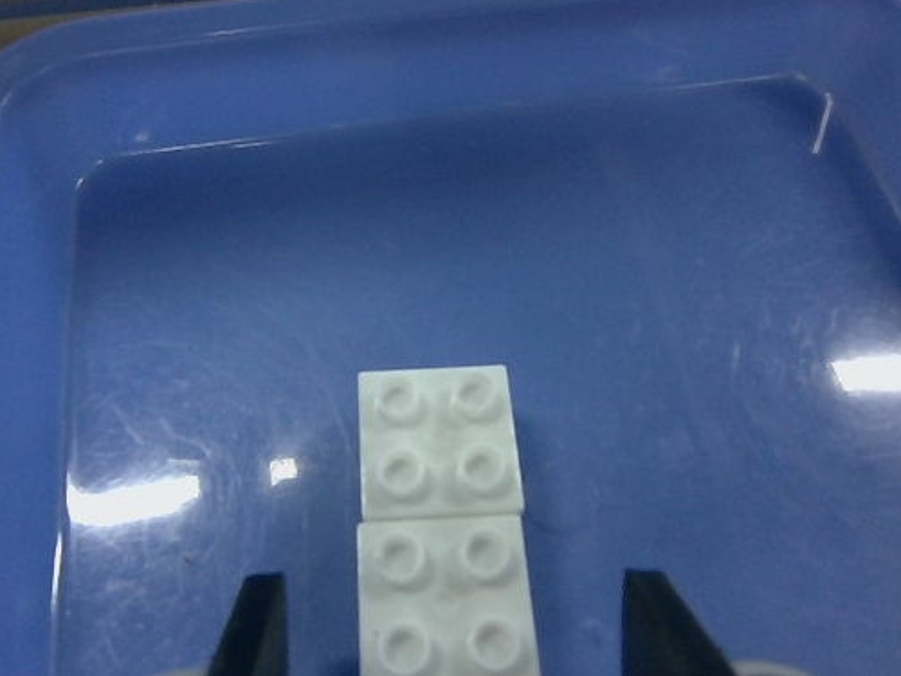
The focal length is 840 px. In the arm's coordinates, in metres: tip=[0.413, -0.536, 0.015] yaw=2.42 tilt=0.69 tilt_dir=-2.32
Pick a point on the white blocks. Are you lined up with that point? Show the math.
White blocks: pixel (447, 530)
Going straight down, the gripper lands at: (452, 613)
Offset right in the image ≈ -0.001 m
Offset up in the image ≈ 0.014 m
Image right, in the arm's axes = (cos(yaw), sin(yaw)) = (cos(2.42), sin(2.42)) = (-0.751, 0.661)
Image up, in the arm's axes = (-sin(yaw), cos(yaw)) = (-0.661, -0.751)
Move = offset right × image right + offset up × image up = -0.001 × (-0.751, 0.661) + 0.014 × (-0.661, -0.751) = (-0.009, -0.011) m
Goal = tip + move = (0.413, -0.536) + (-0.009, -0.011) = (0.404, -0.547) m
Length of the move = √((-0.009)² + (-0.011)²) = 0.014 m
Lined up (within 0.02 m)? 0.014 < 0.02, so yes
